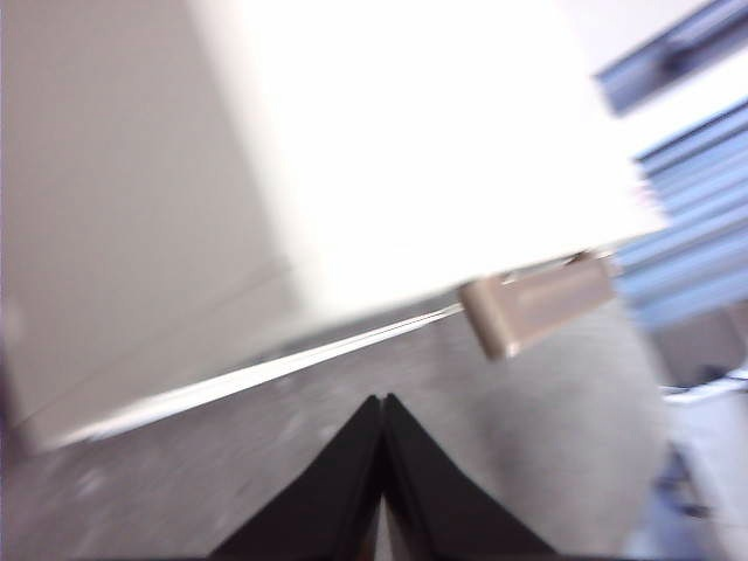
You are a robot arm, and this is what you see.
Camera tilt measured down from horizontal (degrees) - 38 deg
